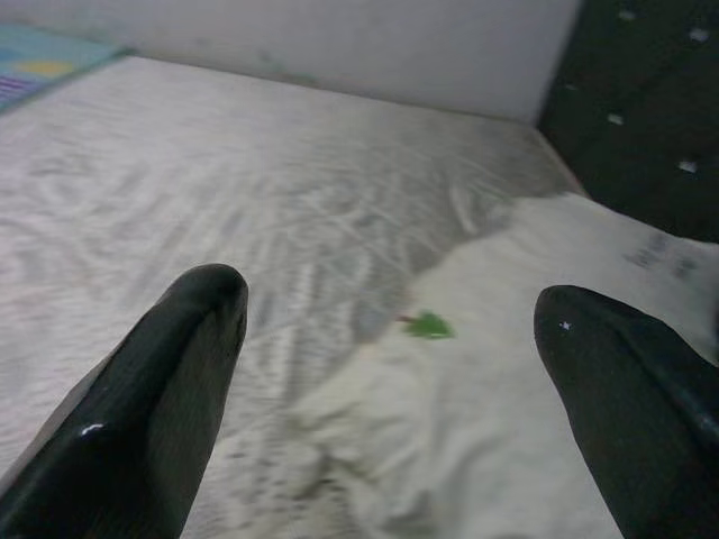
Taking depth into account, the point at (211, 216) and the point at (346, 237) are 209 mm apart.
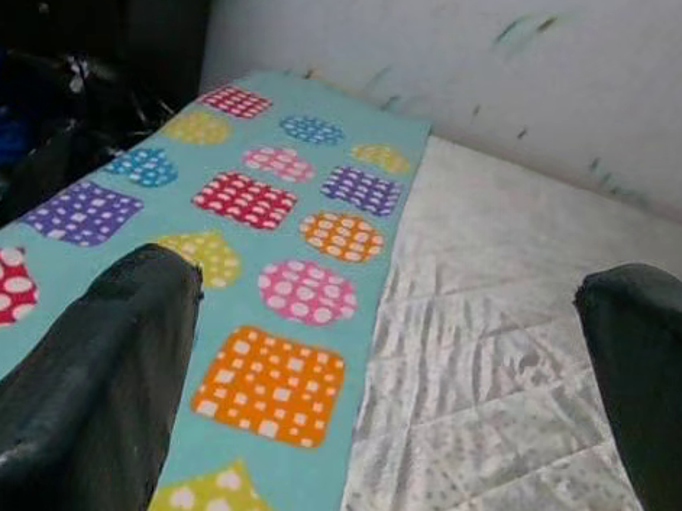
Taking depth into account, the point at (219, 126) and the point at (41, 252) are 445 mm apart.
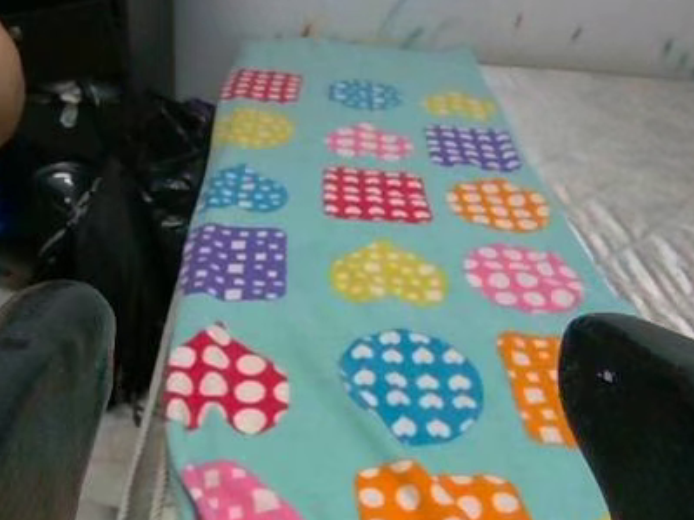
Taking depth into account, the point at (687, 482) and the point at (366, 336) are 554 mm apart.
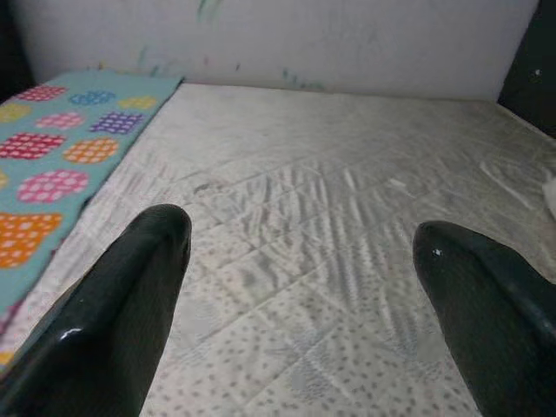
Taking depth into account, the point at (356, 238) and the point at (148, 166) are 473 mm apart.
